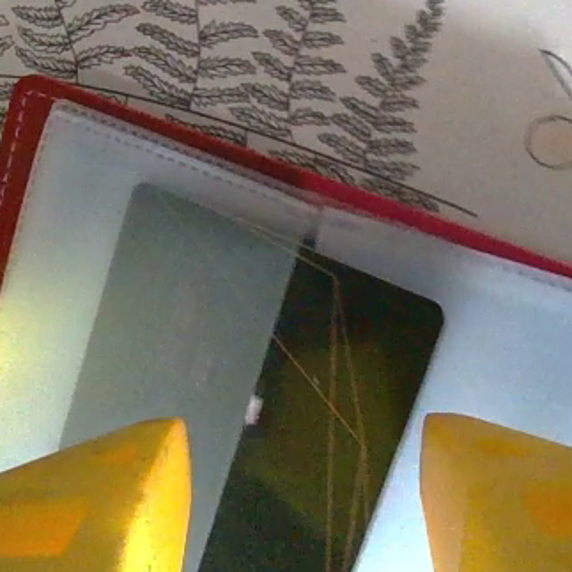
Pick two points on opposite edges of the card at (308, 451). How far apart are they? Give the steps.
True size ≈ 2.3 cm
Opposite edges: (245, 430), (384, 477)
Apparent size = √((384 − 245)² + (477 − 430)²) = 147 px
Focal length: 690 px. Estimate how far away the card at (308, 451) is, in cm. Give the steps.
Distance from the camera = focal length × true size ÷ apparent size = 690 × 2.3 ÷ 147 = 10.8 cm
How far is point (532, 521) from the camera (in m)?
0.065
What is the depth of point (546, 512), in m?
0.069
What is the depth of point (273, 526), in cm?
11.1
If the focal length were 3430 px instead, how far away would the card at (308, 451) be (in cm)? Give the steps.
Distance from the camera = focal length × true size ÷ apparent size = 3430 × 2.3 ÷ 147 = 53.7 cm
